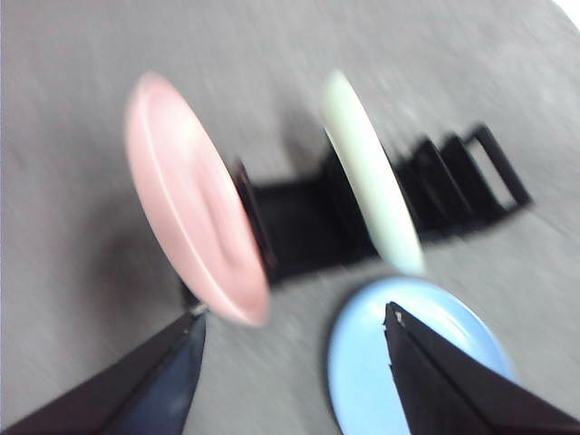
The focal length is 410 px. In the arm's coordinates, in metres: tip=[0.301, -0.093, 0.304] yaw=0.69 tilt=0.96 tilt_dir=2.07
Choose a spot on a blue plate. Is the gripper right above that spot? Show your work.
Blue plate: pixel (362, 363)
Where the gripper would land: (213, 427)
Error right in the picture ≈ 0.141 m
Error up in the picture ≈ 0.059 m
Picture right, in the arm's axes = (cos(yaw), sin(yaw)) = (cos(0.69), sin(0.69)) = (0.771, 0.637)
Picture up, in the arm's axes = (-sin(yaw), cos(yaw)) = (-0.637, 0.771)
Move = error right * picture right + error up * picture up = 0.141 * (0.771, 0.637) + 0.059 * (-0.637, 0.771) = (0.071, 0.135) m
Goal = tip + move = (0.301, -0.093) + (0.071, 0.135) = (0.372, 0.042) m
Distance to move = sqrt(0.071^2 + 0.135^2) = 0.153 m
Lined up (within 0.02 m)? 0.153 >= 0.02, so no
